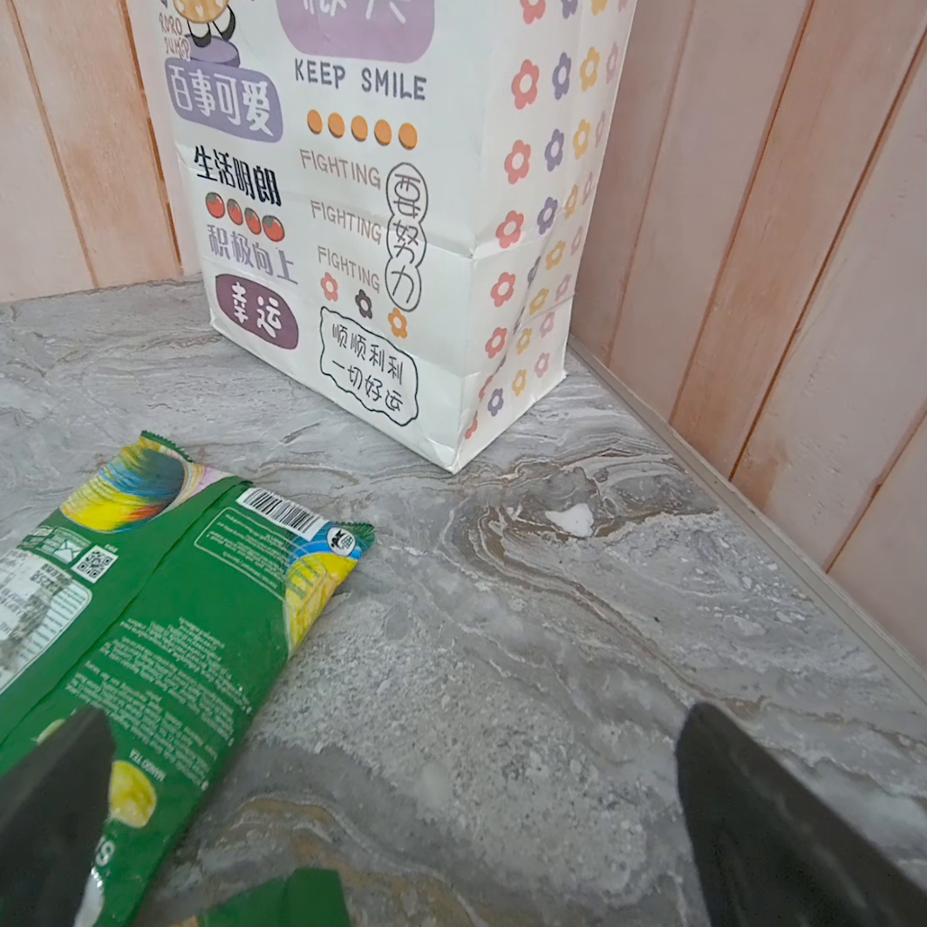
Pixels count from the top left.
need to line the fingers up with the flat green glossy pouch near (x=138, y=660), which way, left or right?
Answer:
left
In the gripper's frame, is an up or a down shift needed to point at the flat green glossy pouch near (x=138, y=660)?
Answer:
down
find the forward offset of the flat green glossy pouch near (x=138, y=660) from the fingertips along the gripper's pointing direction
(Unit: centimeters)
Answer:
7.6
